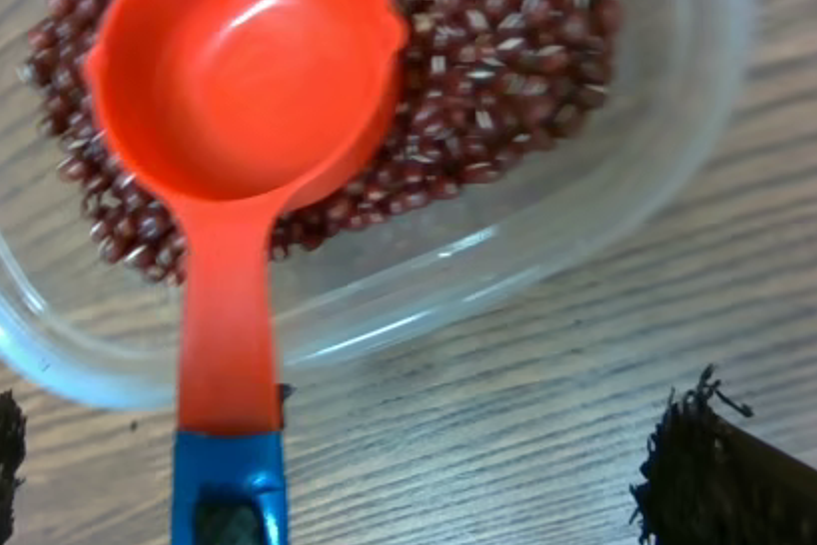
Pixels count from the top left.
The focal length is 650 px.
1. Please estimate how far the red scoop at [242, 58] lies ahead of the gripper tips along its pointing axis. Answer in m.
Estimated 0.082 meters.
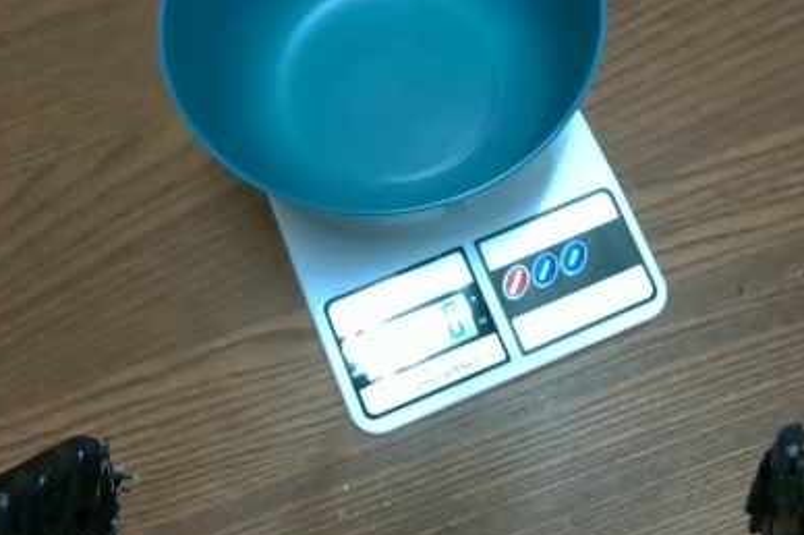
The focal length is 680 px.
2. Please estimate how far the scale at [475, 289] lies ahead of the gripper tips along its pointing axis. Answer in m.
Estimated 0.189 meters.
